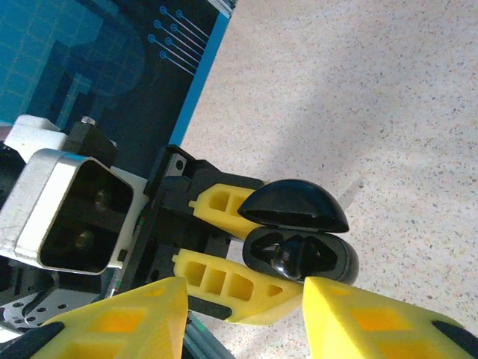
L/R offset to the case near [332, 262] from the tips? Around 3.5 centimetres to the right.
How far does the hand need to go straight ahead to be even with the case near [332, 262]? 2.2 centimetres more.
